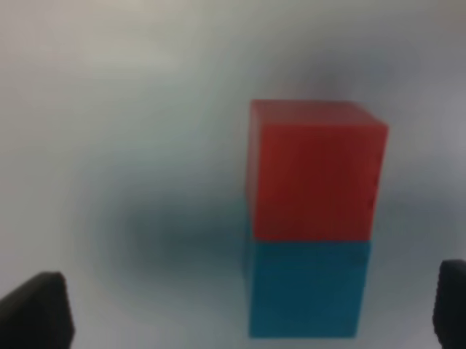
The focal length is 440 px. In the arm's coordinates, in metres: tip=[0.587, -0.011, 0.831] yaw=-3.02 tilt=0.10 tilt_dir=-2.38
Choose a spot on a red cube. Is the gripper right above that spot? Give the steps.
Red cube: pixel (316, 152)
Where the gripper would land: (222, 191)
Error right in the image ~ 0.026 m
Error up in the image ~ 0.029 m
Image right, in the arm's axes = (cos(yaw), sin(yaw)) = (cos(-3.02), sin(-3.02)) = (-0.993, -0.121)
Image up, in the arm's axes = (-sin(yaw), cos(yaw)) = (0.121, -0.993)
Move = error right * image right + error up * image up = 0.026 * (-0.993, -0.121) + 0.029 * (0.121, -0.993) = (-0.022, -0.032) m
Target = tip + move = (0.587, -0.011) + (-0.022, -0.032) = (0.565, -0.043) m
Length of the move = sqrt((-0.022)**2 + (-0.032)**2) = 0.039 m
Lined up (within 0.02 m)? 0.039 >= 0.02, so no
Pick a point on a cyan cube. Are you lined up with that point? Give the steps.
Cyan cube: pixel (304, 286)
Where the gripper would land: (222, 191)
Error right in the image ~ 0.024 m
Error up in the image ~ -0.018 m
Image right, in the arm's axes = (cos(yaw), sin(yaw)) = (cos(-3.02), sin(-3.02)) = (-0.993, -0.121)
Image up, in the arm's axes = (-sin(yaw), cos(yaw)) = (0.121, -0.993)
Move = error right * image right + error up * image up = 0.024 * (-0.993, -0.121) + (-0.018) * (0.121, -0.993) = (-0.026, 0.015) m
Target = tip + move = (0.587, -0.011) + (-0.026, 0.015) = (0.561, 0.004) m
Length of the move = sqrt((-0.026)**2 + 0.015**2) = 0.030 m
Lined up (within 0.02 m)? 0.030 >= 0.02, so no
